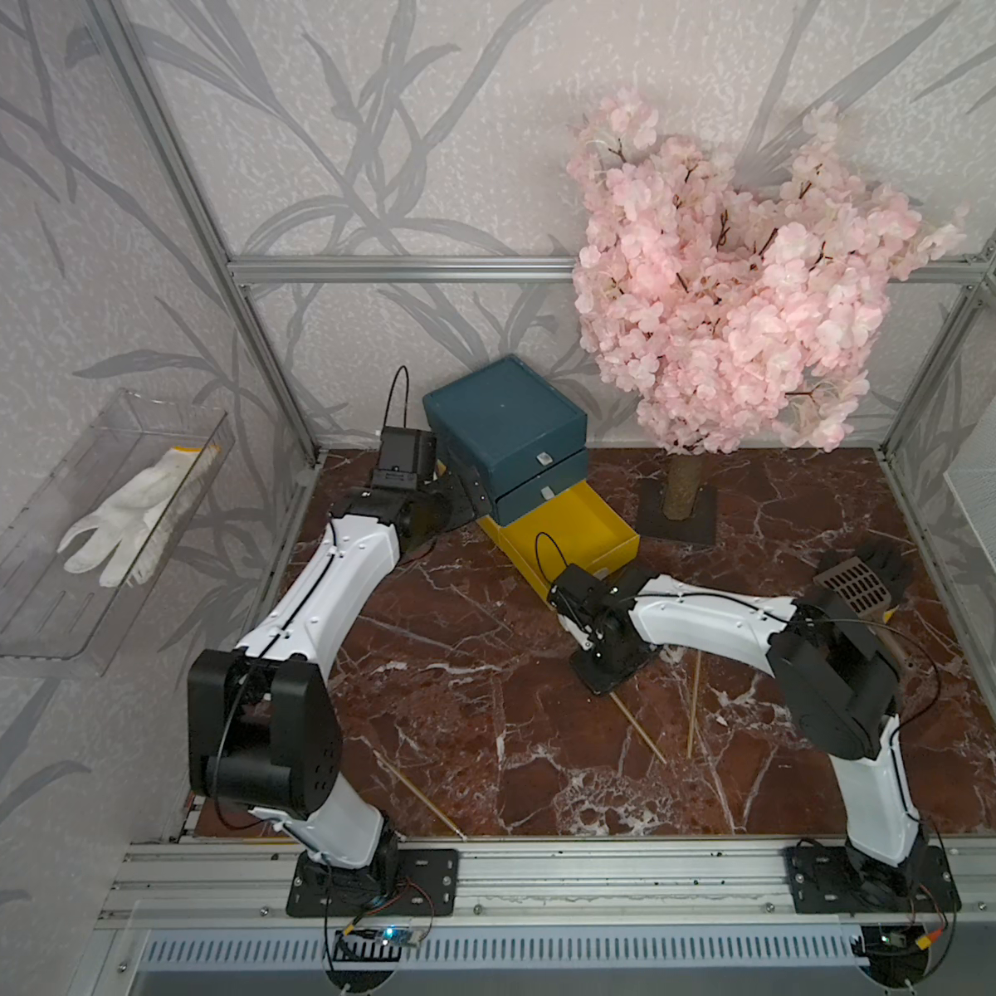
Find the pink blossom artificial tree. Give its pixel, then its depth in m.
(734, 323), 0.636 m
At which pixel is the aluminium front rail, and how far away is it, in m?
(151, 885), 0.763 m
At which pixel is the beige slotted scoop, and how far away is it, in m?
(856, 591), 0.980 m
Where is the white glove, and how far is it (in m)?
(131, 532), 0.686 m
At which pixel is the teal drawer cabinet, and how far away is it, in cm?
(529, 436), 93.5 cm
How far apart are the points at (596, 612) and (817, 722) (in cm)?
26.1
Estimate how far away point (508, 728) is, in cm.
87.6
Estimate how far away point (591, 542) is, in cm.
109.7
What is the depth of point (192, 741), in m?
0.453
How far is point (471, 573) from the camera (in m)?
1.047
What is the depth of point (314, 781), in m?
0.463
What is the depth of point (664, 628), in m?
0.642
